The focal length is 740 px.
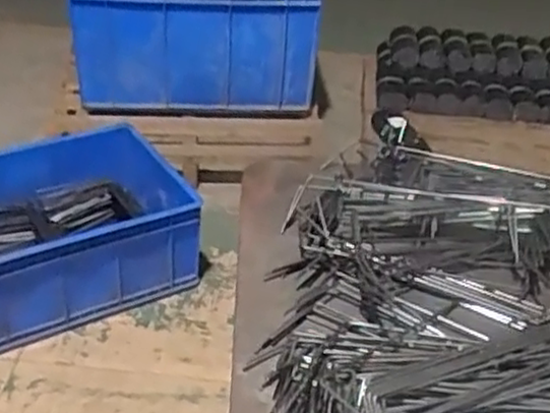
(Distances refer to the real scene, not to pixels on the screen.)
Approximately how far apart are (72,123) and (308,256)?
1.703 metres

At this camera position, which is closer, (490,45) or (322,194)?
(322,194)

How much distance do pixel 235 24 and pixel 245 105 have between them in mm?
253

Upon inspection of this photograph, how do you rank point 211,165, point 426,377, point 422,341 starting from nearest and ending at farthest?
point 426,377, point 422,341, point 211,165

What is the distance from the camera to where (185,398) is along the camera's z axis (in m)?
1.441

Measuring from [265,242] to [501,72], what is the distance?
1718 mm

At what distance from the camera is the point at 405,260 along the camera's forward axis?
2.110 feet

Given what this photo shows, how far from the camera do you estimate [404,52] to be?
2.304 m

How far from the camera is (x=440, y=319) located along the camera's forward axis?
59.9 centimetres

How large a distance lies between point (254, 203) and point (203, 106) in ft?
4.700

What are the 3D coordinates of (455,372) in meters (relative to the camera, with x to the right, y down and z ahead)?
(0.126, 0.116, 0.514)

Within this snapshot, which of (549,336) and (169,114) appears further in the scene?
(169,114)

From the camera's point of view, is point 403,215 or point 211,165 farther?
point 211,165

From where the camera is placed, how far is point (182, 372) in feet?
4.909

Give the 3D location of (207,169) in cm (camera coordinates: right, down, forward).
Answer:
(-18.7, -10.3, 205.8)

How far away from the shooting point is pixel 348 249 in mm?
658

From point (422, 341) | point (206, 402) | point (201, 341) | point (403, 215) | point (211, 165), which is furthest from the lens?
point (211, 165)

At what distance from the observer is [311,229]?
675mm

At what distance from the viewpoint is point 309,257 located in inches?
25.73

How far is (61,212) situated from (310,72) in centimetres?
77.5

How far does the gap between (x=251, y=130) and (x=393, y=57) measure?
1.852ft

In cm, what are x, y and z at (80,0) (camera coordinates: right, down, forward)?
(-50.9, -53.9, 194.5)

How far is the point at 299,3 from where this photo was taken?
192.6cm
